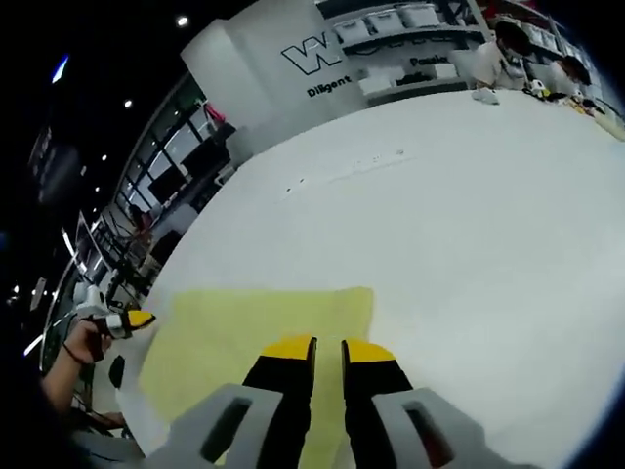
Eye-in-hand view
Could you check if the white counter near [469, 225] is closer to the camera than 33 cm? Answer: yes
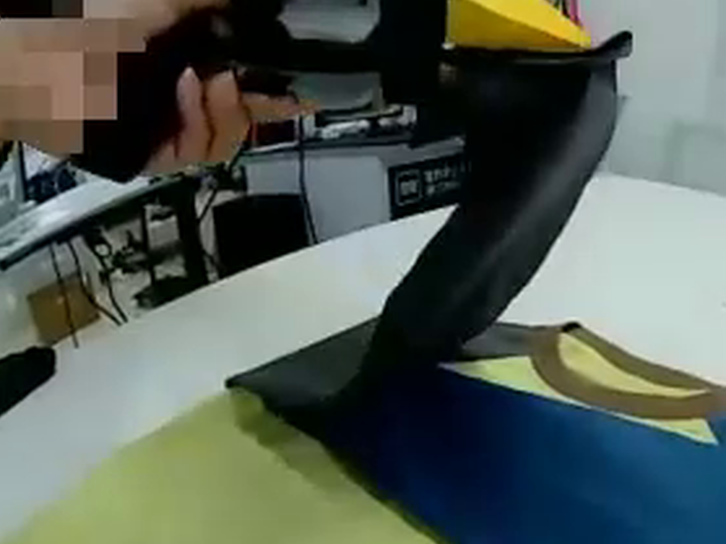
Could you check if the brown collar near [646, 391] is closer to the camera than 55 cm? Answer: yes
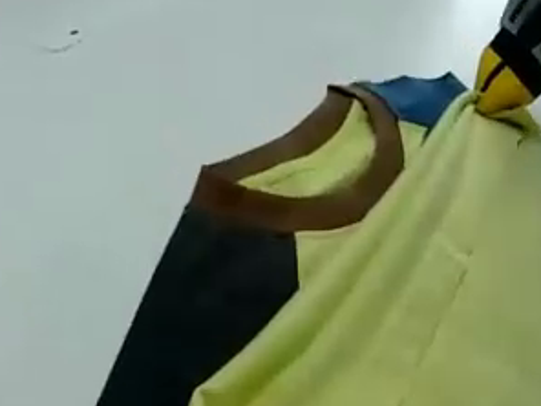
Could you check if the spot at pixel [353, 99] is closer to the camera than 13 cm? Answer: no
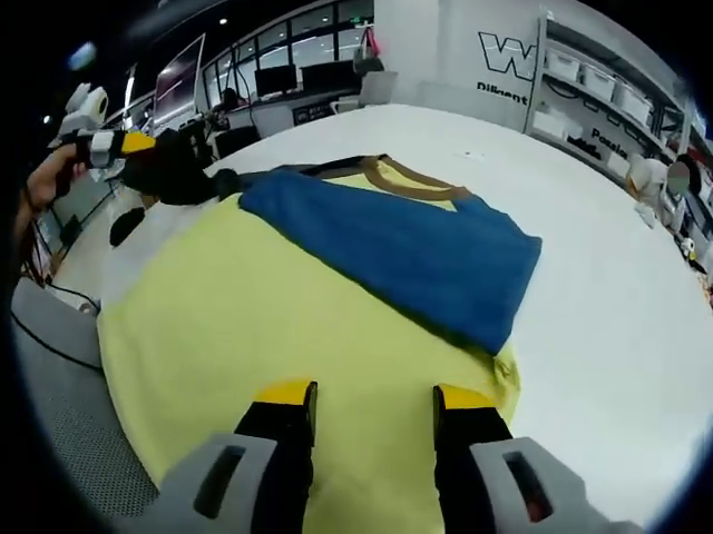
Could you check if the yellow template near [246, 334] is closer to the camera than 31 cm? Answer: yes
